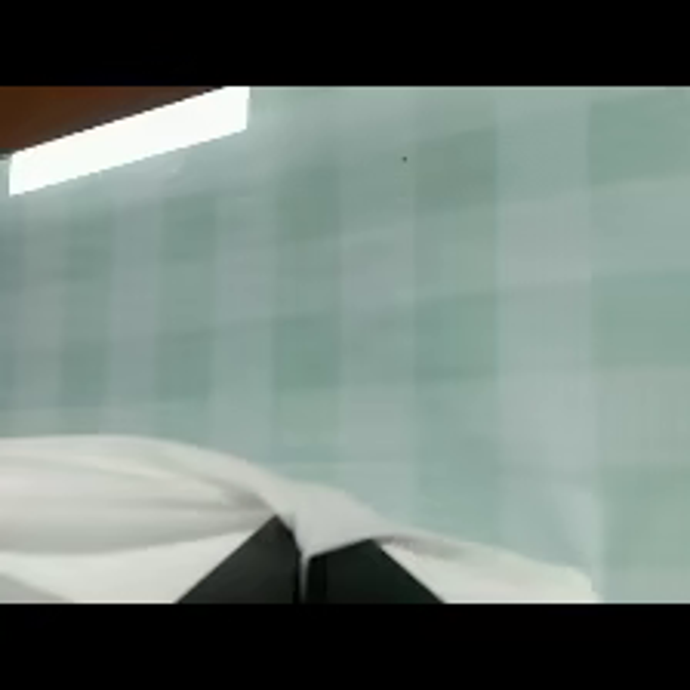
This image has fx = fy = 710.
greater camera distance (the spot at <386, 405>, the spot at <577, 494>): The spot at <386, 405>
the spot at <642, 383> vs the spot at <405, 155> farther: The spot at <405, 155>
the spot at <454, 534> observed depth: 0.321 metres
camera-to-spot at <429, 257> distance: 0.345 metres
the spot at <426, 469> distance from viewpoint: 0.331 metres
